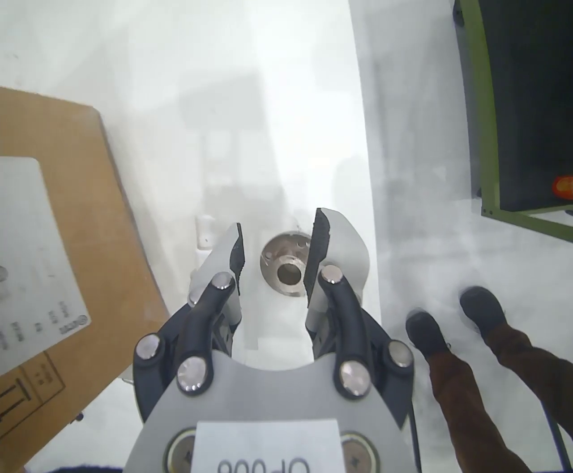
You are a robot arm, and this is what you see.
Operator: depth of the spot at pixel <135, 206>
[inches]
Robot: Around 8.3 inches
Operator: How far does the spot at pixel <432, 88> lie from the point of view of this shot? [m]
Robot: Around 0.617 meters
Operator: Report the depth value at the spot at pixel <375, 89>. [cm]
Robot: Around 65.1 centimeters
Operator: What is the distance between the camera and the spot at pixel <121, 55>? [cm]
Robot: Around 17.5 centimeters
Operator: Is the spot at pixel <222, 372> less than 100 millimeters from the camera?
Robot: Yes
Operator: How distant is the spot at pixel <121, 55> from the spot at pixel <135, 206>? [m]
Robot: Around 0.135 meters
